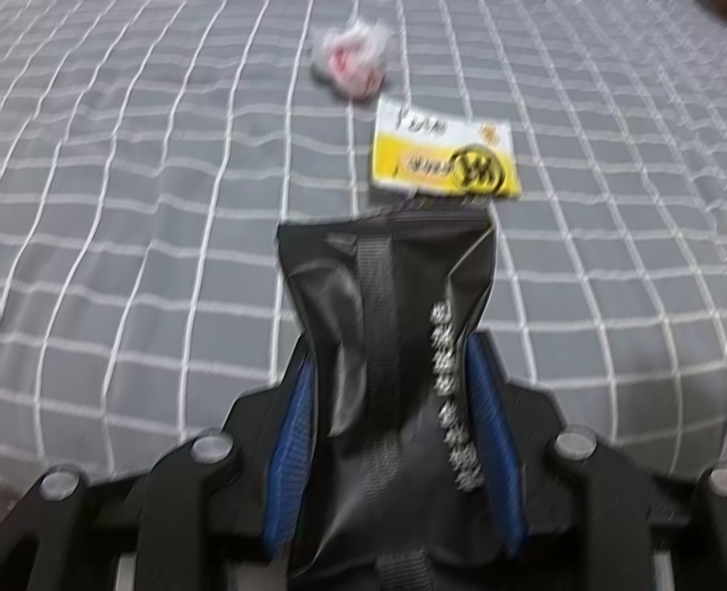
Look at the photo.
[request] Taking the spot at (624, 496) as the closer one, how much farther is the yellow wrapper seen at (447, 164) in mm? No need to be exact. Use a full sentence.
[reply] The distance from the camera to the yellow wrapper seen at (447, 164) minus the distance to the spot at (624, 496) comes out to 295 millimetres.
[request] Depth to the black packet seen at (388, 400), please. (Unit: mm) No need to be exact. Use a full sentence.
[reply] The estimated depth of the black packet seen at (388, 400) from the camera is 112 millimetres.
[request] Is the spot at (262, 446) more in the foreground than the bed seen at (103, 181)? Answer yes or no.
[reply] yes
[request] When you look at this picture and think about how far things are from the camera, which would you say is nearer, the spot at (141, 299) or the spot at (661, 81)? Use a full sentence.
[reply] The spot at (141, 299) and the spot at (661, 81) differ in depth, and the closer of them is the spot at (141, 299).
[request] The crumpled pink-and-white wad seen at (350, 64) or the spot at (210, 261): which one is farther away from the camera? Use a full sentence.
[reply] Out of the crumpled pink-and-white wad seen at (350, 64) and the spot at (210, 261), the one further from the camera is the crumpled pink-and-white wad seen at (350, 64).
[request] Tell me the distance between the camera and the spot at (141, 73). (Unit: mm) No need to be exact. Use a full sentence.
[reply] The spot at (141, 73) appears at a camera distance of 409 millimetres.
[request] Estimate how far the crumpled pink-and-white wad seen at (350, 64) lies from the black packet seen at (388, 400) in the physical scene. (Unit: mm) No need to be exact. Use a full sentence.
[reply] The crumpled pink-and-white wad seen at (350, 64) lies at a distance from the black packet seen at (388, 400) of about 329 millimetres.
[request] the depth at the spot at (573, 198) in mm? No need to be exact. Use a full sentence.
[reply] The camera sees the spot at (573, 198) at a depth of 359 millimetres.
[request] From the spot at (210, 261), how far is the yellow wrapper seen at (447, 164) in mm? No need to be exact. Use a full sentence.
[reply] The spot at (210, 261) and the yellow wrapper seen at (447, 164) are 178 millimetres apart.
